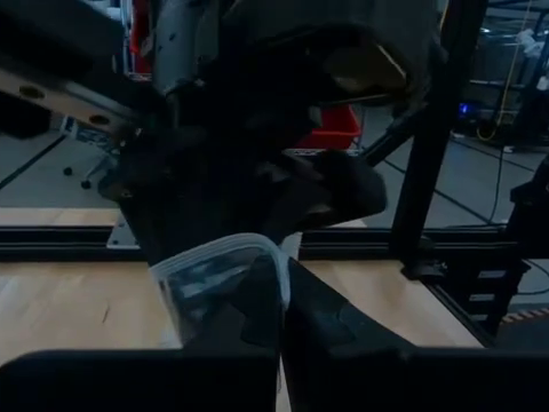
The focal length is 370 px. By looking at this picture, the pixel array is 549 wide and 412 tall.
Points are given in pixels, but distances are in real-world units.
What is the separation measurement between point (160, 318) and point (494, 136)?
5.31 m

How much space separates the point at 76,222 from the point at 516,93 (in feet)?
17.07

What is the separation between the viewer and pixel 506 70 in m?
4.55

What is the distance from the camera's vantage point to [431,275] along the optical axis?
0.55 meters

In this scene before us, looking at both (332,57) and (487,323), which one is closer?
(332,57)

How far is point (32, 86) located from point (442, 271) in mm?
614

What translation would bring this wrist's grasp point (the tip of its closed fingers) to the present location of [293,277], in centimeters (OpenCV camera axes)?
(0.4, -0.3, -2.1)

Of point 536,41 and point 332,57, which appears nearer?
point 332,57

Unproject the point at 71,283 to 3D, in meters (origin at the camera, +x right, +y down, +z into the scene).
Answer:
(-0.257, 0.098, 0.445)

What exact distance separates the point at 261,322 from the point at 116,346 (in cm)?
35.8

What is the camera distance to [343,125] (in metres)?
2.00

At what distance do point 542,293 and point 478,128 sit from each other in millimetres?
3395

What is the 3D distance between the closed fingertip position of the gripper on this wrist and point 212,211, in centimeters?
3.5

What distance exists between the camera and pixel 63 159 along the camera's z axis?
3.19 metres

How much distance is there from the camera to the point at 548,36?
4.14 meters

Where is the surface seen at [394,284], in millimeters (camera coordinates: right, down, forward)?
(166, 110, 535)

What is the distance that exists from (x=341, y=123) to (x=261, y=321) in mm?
2025

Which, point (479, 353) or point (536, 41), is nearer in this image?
point (479, 353)

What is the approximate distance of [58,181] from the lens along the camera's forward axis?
271.9cm

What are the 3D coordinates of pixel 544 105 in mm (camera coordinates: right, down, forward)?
(2934, -1090, 4291)

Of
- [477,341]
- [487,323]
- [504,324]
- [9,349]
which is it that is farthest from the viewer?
[504,324]

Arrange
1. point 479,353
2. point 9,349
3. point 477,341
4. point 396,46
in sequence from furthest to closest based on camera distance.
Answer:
point 477,341 > point 9,349 > point 396,46 > point 479,353

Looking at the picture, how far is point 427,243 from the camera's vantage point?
1.988ft

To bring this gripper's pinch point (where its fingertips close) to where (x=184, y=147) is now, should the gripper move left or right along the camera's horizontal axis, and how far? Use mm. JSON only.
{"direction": "left", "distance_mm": 31}

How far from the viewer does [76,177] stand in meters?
2.83

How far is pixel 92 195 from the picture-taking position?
8.388ft

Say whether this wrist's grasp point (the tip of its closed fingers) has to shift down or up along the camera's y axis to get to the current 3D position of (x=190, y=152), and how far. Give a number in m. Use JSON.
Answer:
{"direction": "up", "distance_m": 0.038}
